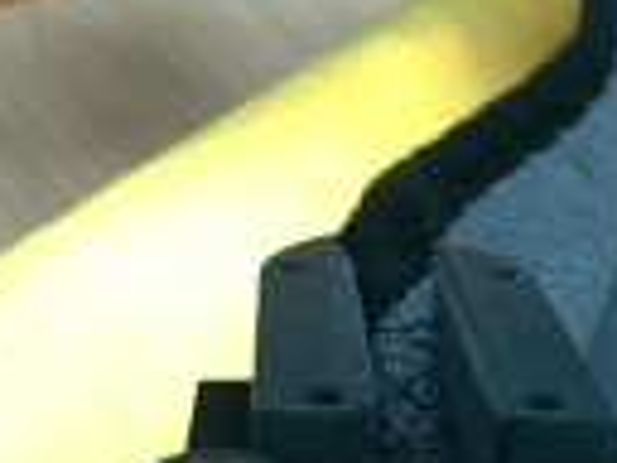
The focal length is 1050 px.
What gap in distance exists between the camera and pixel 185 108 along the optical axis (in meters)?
0.268

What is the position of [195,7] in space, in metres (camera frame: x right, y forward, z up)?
(-0.032, 0.302, 0.063)

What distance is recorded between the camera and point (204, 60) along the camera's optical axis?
28.5 centimetres

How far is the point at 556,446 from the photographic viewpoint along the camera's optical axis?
0.251 feet

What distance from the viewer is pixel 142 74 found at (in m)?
0.275

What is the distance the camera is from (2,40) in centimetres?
27.6

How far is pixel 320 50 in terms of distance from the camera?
29.8 cm

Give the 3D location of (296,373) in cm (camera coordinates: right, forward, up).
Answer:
(-0.1, 8.4, -1.1)

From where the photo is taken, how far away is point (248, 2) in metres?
0.309

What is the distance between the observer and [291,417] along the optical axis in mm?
78

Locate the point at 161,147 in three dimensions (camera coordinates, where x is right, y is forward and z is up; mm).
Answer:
(-35, 255, 20)

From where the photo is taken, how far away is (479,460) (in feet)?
0.269
